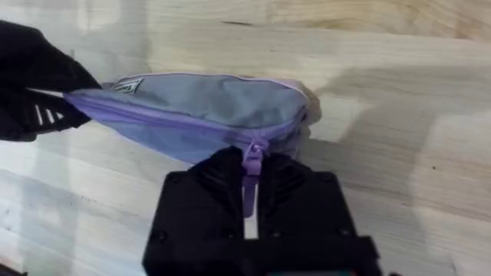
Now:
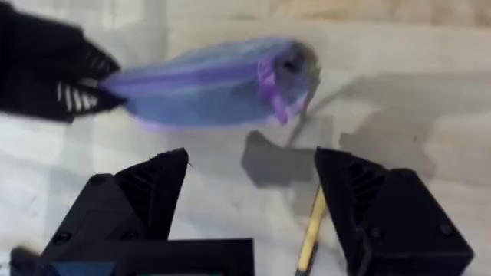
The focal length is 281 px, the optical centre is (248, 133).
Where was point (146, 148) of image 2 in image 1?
[129, 163]
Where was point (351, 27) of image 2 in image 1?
[359, 38]
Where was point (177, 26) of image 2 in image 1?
[162, 29]
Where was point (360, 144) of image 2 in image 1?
[365, 170]
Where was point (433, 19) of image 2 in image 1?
[455, 32]
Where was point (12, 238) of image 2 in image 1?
out of view
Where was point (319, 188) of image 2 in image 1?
hidden
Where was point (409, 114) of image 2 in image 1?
[422, 139]
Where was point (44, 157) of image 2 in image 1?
[18, 168]
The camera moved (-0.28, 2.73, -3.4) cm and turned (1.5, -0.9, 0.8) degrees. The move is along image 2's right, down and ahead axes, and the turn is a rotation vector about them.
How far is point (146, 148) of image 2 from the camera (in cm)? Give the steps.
Match in image 1: (129, 163)
Lens distortion: small
Without the rotation = (129, 163) rotated by (-1.5, 0.9, -0.8) degrees = (134, 172)
Shift in y = 172 - 148 = 24 px
Pixels from centre = 172 - 133 = 39 px
Depth = (focal length * move down - pixels from centre * move ahead) / shift = (281 * 2.73 - 39 * (-3.4)) / 24 = (767.13 - (-132.6)) / 24 = 899.73 / 24 = 37.5 cm
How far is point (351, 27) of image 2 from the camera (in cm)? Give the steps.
Match in image 1: (359, 38)
Lens distortion: small
Without the rotation = (359, 38) rotated by (-1.5, 0.9, -0.8) degrees = (362, 44)
Shift in y = 44 - 27 = 17 px
Pixels from centre = 44 - 133 = -89 px
Depth = (focal length * move down - pixels from centre * move ahead) / shift = (281 * 2.73 - (-89) * (-3.4)) / 17 = (767.13 - 302.6) / 17 = 464.53 / 17 = 27.3 cm
